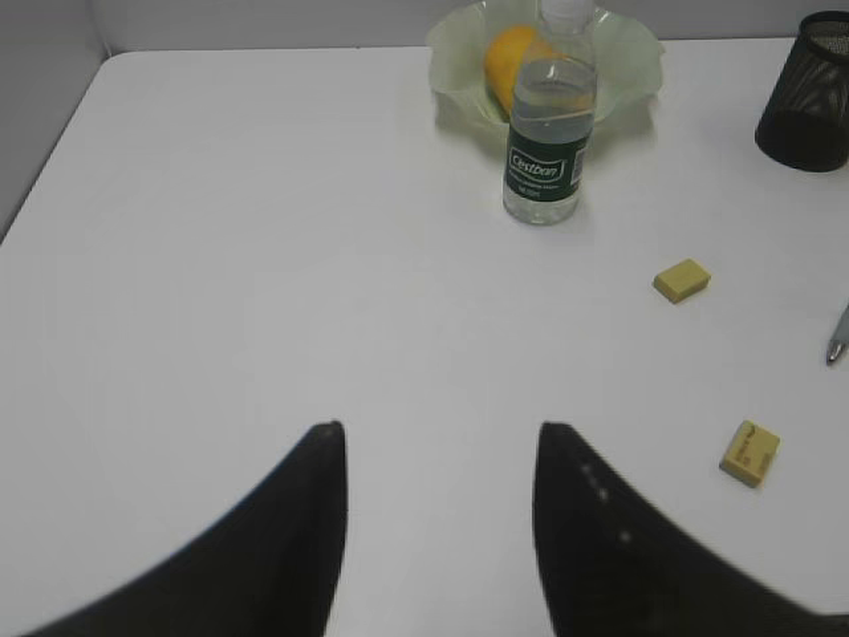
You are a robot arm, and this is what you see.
Q: From the camera's view, which way should the yellow eraser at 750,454 not be slid if it is meant to get closer to the bottle at 552,113 sideways: right or left?
A) right
B) left
A: A) right
Q: Which side of the yellow eraser, left or right as the camera sees it, would you poke so that it slides closer to the bottle at 552,113?
A) right
B) left
A: A) right
